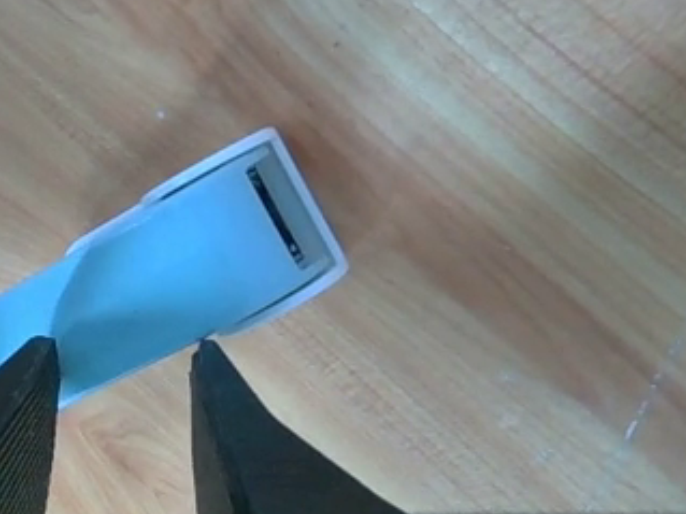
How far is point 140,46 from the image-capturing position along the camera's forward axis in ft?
0.55

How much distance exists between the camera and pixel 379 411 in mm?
175

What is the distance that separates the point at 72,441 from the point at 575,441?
113 millimetres

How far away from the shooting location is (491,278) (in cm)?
15.8

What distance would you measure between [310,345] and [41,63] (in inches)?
3.07

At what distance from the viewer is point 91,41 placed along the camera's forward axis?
173 millimetres

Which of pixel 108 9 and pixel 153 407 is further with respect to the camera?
pixel 153 407

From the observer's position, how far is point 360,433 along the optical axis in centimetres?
17.8

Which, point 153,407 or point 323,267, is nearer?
point 323,267

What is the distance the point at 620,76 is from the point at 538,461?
6.5 centimetres

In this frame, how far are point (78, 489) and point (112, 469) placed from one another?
1.5 cm

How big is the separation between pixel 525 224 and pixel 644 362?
0.03m

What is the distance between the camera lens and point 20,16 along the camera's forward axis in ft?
0.58

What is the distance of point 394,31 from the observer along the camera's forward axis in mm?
150

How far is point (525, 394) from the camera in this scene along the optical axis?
16.2cm

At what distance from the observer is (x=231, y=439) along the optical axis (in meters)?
0.10

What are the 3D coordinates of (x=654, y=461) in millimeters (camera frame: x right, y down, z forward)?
(47, 32, 157)

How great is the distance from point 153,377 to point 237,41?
7.5cm

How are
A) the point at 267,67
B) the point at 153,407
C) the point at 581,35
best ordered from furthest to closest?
the point at 153,407
the point at 267,67
the point at 581,35

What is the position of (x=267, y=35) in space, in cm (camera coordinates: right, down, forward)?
(-1.3, -3.8, 15.9)

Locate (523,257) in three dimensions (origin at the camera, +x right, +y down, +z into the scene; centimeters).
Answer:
(2.7, 0.0, 15.4)

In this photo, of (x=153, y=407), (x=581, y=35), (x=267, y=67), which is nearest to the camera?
(x=581, y=35)
